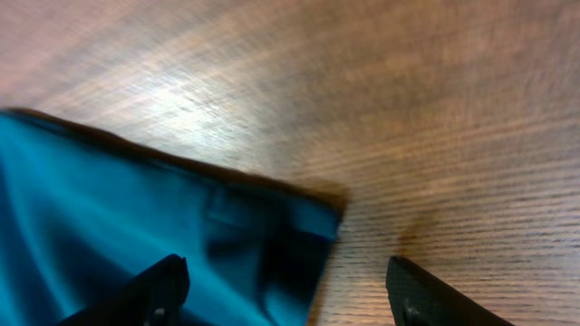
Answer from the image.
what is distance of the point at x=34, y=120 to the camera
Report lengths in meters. 0.141 meters
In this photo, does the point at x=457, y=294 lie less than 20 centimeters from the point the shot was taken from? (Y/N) Y
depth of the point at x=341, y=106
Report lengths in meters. 0.089 meters
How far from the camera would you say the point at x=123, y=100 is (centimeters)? 11.9 centimeters
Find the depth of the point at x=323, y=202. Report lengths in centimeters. 10.3 centimeters
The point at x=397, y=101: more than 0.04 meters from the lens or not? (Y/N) Y
